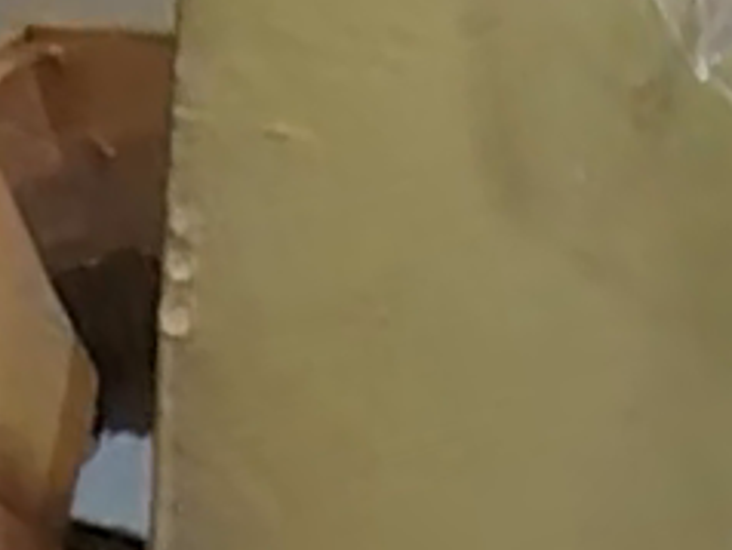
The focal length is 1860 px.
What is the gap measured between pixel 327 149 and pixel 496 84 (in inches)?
1.67

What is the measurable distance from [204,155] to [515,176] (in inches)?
2.62

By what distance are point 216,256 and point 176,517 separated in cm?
6.5

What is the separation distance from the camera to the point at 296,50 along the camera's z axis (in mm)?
426

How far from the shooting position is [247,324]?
375mm

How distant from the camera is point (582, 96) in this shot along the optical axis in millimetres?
417

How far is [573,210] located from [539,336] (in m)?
0.034

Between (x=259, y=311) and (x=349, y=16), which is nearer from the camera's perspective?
(x=259, y=311)

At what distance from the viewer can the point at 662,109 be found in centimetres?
41.5

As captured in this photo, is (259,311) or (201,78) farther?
(201,78)

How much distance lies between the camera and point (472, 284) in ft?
1.261

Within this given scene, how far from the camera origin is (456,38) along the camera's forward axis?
43.5 cm

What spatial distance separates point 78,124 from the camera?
1003mm

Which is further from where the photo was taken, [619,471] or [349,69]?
[349,69]

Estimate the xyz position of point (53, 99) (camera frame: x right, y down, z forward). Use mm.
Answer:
(-161, -90, 995)

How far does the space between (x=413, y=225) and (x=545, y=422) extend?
5.7 cm

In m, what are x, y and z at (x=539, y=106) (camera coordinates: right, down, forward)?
(0.039, -0.038, 0.416)

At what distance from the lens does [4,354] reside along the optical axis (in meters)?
0.911

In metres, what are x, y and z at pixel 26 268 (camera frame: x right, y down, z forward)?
(-0.167, -0.002, 0.942)

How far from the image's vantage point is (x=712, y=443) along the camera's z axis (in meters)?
0.361

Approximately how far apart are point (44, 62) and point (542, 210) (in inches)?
22.70
